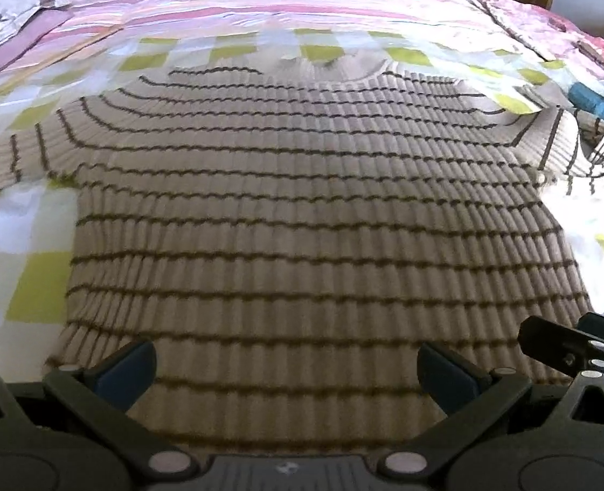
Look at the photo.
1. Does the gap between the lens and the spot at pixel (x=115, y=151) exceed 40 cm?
No
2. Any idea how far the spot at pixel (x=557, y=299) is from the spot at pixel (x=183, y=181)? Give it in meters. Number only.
0.27
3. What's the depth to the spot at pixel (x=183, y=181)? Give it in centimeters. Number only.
28
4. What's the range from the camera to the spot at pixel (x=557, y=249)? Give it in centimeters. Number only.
25
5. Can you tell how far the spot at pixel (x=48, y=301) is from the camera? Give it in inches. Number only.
8
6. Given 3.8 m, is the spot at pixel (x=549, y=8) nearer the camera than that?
Yes
